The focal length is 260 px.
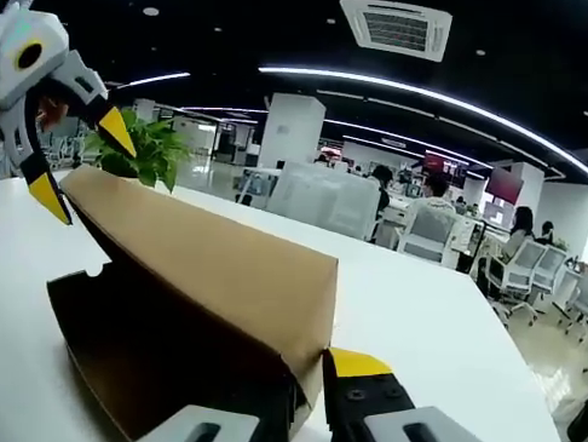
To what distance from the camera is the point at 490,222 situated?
259.7 centimetres

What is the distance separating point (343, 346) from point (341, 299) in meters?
0.15

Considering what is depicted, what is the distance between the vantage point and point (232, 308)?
0.08m

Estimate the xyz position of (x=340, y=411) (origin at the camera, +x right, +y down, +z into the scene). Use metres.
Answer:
(0.014, 0.056, 0.059)

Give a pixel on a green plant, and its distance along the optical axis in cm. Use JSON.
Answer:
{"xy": [142, 144], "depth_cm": 61.8}

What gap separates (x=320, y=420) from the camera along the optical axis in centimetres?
21.8

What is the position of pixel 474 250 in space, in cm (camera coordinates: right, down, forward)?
(260.4, 38.7, 298.8)

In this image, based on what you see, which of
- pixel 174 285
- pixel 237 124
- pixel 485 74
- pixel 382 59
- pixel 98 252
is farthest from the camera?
pixel 237 124

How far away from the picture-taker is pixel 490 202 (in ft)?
8.48

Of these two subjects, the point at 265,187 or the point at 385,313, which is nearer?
the point at 385,313

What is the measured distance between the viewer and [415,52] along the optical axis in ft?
7.01

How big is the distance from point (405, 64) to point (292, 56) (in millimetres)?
1679

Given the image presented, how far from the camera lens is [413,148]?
15.879 ft

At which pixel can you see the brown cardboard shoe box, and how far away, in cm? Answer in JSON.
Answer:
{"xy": [154, 356], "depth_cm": 23.8}

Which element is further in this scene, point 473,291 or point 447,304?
point 473,291

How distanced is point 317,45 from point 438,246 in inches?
115.06

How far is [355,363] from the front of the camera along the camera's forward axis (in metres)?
0.09

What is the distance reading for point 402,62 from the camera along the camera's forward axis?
2.69 meters

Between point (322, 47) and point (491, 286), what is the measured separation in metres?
3.67
